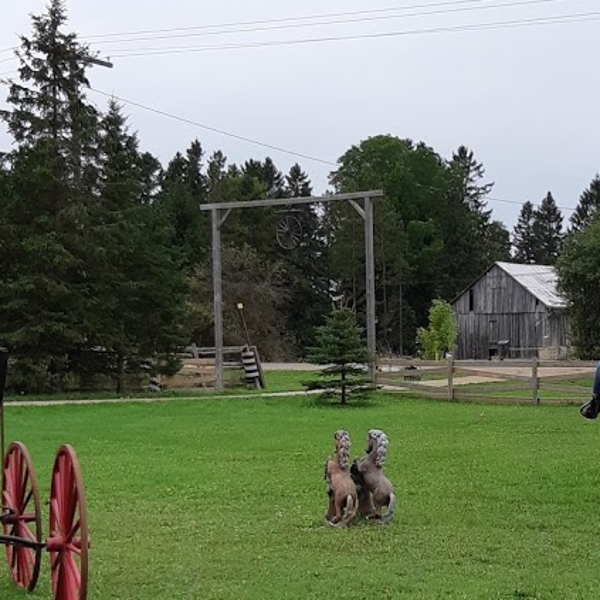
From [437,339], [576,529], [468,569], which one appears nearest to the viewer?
[468,569]

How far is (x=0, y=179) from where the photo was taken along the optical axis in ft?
103

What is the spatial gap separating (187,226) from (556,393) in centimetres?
3389

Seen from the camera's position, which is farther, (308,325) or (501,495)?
(308,325)

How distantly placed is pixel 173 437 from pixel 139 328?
14303mm

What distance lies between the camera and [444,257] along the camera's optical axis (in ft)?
212

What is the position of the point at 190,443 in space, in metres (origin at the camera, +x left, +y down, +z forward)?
(1.66, 2.22, 16.86)

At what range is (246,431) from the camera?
61.3ft

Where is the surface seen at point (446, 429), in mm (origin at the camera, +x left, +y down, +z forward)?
(-2560, 2259, 18762)

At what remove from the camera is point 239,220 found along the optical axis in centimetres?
5827

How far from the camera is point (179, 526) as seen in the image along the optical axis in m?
9.29

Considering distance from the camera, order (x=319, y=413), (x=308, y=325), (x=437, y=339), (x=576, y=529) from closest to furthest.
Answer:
(x=576, y=529) < (x=319, y=413) < (x=437, y=339) < (x=308, y=325)

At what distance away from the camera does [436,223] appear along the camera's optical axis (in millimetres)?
66548

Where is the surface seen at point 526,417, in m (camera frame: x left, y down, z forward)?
(-4.50, 2.31, 21.01)

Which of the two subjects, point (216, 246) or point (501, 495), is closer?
point (501, 495)

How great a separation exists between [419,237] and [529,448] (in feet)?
165

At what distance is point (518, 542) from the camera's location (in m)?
8.15

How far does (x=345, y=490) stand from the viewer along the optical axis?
8.99m

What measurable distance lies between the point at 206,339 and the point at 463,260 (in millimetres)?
23890

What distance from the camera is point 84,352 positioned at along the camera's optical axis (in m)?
31.4

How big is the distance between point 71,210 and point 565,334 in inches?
1088

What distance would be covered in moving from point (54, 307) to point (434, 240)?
3781 centimetres
